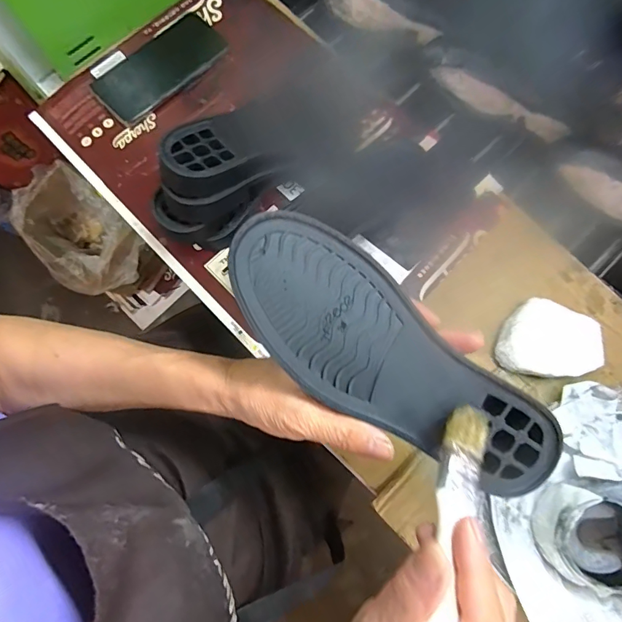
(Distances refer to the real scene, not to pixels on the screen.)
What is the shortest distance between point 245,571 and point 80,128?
510mm

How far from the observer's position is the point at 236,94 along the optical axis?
53.2 cm

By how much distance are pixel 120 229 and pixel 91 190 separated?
4.86 inches

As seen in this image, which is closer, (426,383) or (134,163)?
(426,383)

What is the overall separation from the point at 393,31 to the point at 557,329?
429 millimetres

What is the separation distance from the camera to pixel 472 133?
0.557 metres

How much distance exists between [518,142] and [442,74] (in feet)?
0.417

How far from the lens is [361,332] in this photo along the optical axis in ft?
0.841

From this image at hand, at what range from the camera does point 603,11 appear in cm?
59.3

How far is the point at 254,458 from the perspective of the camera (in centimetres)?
41.6

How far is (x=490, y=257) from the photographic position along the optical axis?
1.492 ft

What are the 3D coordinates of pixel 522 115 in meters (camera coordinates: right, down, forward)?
(0.260, -0.240, 0.522)

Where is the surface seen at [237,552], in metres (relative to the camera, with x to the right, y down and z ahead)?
(-0.062, 0.203, 0.356)

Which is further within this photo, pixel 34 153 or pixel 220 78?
pixel 34 153

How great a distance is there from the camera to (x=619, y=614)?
0.351 meters

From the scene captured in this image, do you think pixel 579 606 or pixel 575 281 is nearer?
pixel 579 606

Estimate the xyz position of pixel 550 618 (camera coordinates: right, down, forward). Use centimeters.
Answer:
(19.0, 24.4, 33.6)

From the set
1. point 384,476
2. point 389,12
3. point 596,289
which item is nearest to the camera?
point 384,476

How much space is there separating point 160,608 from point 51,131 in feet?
1.736

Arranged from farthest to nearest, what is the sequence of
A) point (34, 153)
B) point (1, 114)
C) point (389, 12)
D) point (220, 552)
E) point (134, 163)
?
1. point (34, 153)
2. point (1, 114)
3. point (389, 12)
4. point (134, 163)
5. point (220, 552)

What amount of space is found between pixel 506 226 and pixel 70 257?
98.7 centimetres

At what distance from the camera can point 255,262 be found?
0.239 meters

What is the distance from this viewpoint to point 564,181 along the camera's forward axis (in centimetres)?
49.7
